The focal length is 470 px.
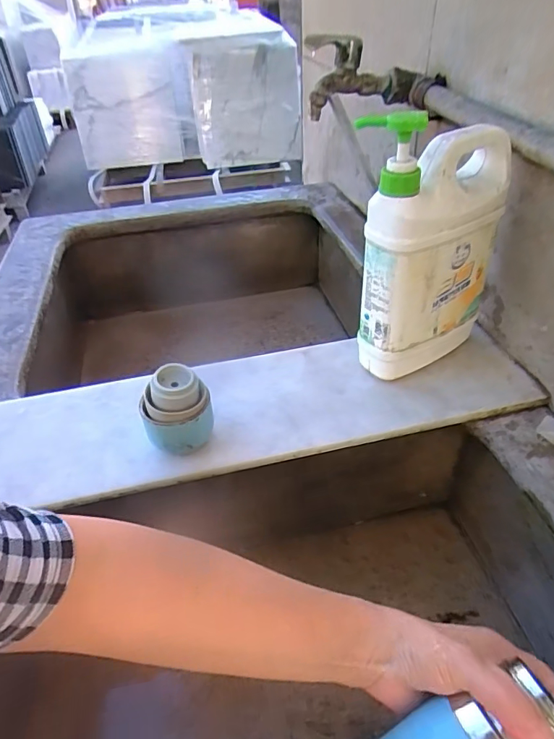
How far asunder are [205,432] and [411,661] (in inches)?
9.31

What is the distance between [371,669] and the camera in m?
0.294

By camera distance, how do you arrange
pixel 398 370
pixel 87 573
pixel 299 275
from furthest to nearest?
pixel 299 275 > pixel 398 370 > pixel 87 573

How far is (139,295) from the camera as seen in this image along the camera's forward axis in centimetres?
103.1

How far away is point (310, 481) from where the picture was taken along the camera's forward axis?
1.800ft

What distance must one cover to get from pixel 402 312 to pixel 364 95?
331mm

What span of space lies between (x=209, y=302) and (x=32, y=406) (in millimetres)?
601

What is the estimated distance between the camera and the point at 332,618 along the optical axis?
0.300m

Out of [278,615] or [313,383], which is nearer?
[278,615]

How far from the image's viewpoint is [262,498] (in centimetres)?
55.6

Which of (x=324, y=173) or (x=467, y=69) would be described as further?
(x=324, y=173)

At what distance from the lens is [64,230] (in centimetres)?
87.9

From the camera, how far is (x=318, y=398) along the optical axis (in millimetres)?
494

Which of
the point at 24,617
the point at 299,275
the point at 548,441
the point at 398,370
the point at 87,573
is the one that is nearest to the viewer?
the point at 24,617

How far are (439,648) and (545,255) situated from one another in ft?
1.190

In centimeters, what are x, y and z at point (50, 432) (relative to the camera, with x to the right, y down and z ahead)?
(-22.8, 6.4, 47.5)

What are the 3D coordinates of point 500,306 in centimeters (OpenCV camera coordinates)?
(25.5, -7.2, 53.8)

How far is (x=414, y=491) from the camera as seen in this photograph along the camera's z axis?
60.8 cm

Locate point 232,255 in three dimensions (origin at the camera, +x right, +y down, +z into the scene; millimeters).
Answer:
(-96, -245, 1013)

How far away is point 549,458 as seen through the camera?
0.434 metres

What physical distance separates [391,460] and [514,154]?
0.338 m

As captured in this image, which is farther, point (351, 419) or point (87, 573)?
point (351, 419)

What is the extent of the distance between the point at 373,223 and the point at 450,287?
105mm
